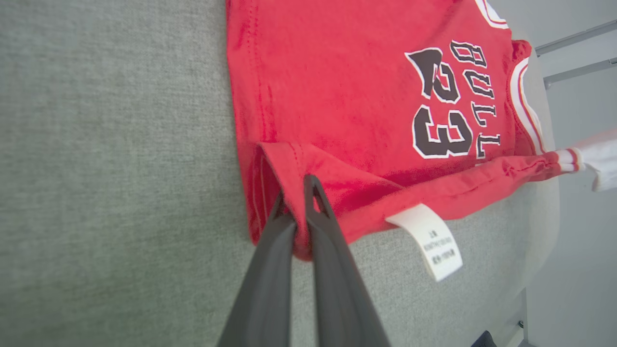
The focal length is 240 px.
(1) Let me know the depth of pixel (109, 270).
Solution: Approx. 8.8 centimetres
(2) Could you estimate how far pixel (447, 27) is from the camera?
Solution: Approx. 22.5 centimetres
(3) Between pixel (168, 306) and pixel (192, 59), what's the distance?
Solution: Approx. 11.0 centimetres
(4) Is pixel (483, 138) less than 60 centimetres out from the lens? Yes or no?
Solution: Yes
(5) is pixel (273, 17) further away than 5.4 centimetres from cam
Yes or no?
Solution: Yes
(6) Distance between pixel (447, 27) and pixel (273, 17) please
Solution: Approx. 19.2 centimetres
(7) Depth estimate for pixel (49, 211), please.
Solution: Approx. 8.1 centimetres
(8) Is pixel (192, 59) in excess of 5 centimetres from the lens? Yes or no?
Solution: Yes
